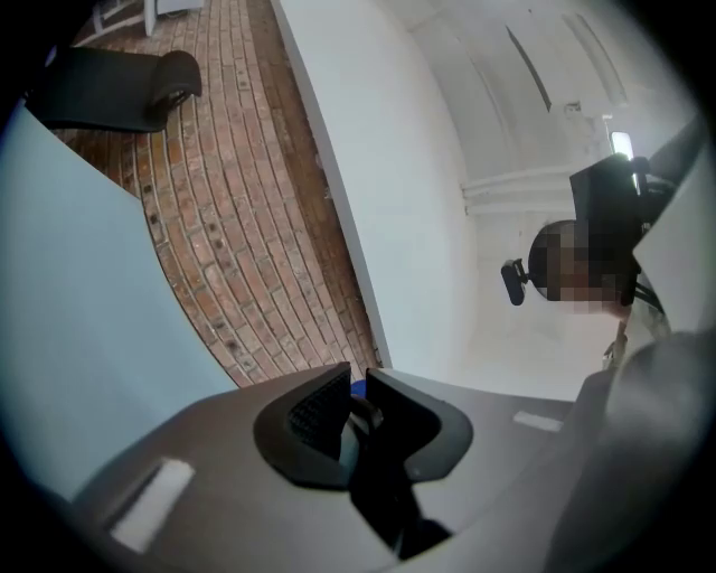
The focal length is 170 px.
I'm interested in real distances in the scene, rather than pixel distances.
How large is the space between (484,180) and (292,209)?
5.277ft

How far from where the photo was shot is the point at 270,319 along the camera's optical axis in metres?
0.604

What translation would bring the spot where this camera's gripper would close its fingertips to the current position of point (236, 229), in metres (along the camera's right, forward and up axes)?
(-0.419, 0.381, 0.240)

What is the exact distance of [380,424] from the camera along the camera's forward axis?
0.271ft

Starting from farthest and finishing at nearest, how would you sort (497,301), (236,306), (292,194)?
(497,301), (292,194), (236,306)

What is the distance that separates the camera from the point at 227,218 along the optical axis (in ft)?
1.527

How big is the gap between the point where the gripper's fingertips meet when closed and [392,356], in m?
0.854

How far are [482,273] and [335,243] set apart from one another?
1.795m

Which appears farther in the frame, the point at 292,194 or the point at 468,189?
the point at 468,189

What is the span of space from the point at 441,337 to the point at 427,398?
4.594 feet

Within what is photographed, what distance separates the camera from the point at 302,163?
1.933 feet

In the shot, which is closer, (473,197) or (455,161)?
(455,161)

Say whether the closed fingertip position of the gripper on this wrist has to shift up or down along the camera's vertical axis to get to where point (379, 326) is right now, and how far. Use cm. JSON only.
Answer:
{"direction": "down", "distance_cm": 15.3}

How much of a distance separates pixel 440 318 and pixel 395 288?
62.6 cm

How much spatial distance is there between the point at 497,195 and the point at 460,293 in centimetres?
96.9

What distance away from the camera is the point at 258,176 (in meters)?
0.501

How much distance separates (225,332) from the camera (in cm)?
50.1

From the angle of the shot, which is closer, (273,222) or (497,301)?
(273,222)

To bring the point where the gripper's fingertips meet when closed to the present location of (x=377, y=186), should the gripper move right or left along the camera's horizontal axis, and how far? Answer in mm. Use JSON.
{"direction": "right", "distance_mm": 78}

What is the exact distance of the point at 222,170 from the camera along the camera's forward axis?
0.418m

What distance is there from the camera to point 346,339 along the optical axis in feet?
2.793

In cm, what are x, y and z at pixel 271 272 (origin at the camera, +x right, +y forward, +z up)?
(-32.0, 58.8, 4.5)

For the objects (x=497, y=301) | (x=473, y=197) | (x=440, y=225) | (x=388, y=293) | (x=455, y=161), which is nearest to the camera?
(x=388, y=293)

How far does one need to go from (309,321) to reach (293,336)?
91 mm

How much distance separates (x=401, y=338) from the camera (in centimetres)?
89.8

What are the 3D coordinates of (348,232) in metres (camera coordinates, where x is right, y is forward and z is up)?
(-0.037, 0.677, 0.216)

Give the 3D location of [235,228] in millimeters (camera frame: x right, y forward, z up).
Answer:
(-414, 487, 189)
